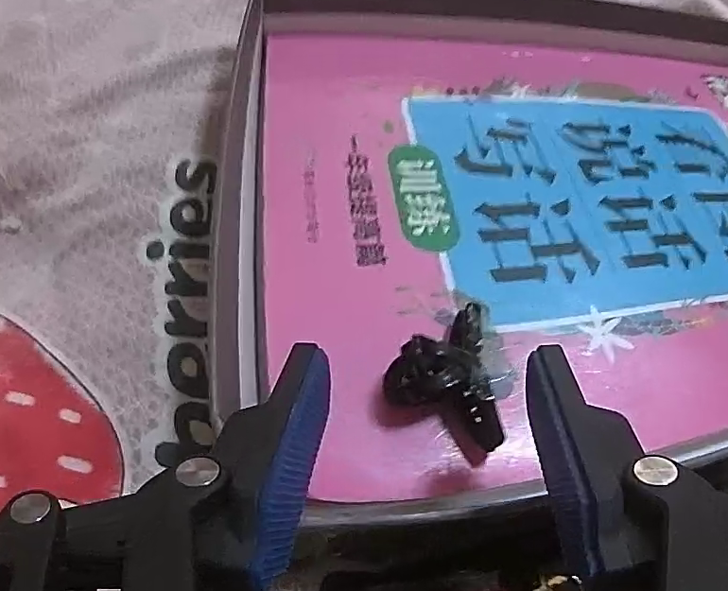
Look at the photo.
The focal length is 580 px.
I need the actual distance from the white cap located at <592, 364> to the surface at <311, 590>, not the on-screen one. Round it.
This photo doesn't show any white cap.
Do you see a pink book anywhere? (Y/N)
Y
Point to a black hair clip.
<448, 384>
